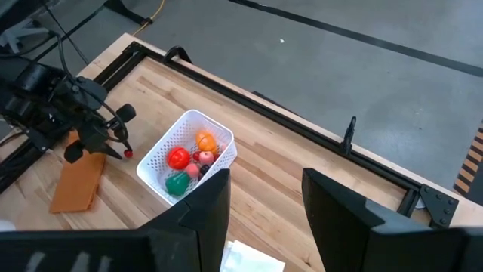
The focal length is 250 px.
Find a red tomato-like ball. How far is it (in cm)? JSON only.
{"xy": [178, 155], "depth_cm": 57.2}
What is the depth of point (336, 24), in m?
1.986
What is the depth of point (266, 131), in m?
0.613
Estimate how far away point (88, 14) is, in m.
2.700
